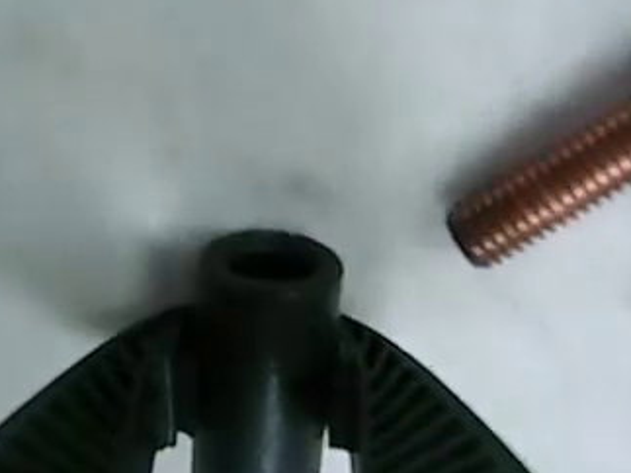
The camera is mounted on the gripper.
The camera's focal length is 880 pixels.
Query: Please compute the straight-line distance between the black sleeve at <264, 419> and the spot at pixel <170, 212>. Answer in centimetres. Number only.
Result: 3.2
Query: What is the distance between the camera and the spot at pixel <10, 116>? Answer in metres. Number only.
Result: 0.118
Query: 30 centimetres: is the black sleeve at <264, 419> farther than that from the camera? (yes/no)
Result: no
